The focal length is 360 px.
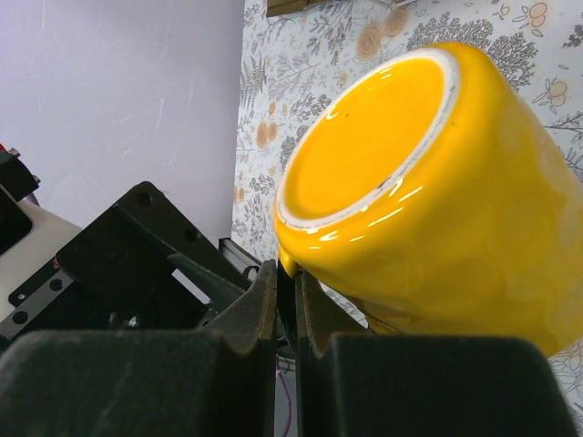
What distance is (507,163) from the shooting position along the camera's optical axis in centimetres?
8.4

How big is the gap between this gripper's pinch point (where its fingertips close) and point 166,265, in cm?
8.8

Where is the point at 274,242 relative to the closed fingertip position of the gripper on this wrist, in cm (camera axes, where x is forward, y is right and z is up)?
(45.6, -2.8, -1.5)

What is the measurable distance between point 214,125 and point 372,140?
69.4 centimetres

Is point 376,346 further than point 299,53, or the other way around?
point 299,53

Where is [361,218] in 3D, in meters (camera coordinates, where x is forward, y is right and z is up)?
(0.089, 0.017, 0.001)

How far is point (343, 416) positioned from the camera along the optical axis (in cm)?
3.1

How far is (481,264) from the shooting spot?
0.305ft

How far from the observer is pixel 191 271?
18.7cm

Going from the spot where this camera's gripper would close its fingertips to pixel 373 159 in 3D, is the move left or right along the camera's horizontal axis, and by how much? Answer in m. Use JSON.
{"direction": "right", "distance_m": 0.025}

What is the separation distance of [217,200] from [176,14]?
371 millimetres

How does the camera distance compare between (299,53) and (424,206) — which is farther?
(299,53)

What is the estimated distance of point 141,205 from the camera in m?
0.19

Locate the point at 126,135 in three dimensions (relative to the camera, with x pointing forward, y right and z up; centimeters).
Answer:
(67.4, -31.4, 16.6)

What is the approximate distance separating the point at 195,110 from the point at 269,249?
333mm

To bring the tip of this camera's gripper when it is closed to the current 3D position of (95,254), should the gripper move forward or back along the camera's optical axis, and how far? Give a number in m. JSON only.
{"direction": "forward", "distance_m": 0.036}

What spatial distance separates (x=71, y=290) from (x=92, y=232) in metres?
0.03

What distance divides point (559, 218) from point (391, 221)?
0.166 feet

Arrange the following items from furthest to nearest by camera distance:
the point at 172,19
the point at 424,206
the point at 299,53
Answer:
the point at 172,19 → the point at 299,53 → the point at 424,206

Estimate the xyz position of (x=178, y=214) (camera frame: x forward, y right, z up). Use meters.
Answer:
(0.194, -0.061, 0.004)

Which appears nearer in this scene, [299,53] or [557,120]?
[557,120]

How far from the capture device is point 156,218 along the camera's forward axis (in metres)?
0.19

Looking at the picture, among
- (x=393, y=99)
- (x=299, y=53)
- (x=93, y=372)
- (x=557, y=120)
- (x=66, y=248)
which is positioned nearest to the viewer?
(x=93, y=372)

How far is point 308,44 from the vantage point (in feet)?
1.63

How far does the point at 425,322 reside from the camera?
0.11 meters

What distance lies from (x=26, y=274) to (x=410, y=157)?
0.627ft

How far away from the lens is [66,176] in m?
0.64
